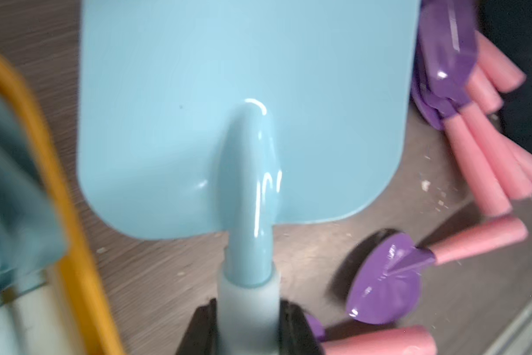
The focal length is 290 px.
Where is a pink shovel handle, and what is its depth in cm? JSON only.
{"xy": [500, 232], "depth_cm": 29.1}
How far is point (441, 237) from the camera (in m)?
0.309
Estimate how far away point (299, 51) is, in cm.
7.0
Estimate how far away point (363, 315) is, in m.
0.256
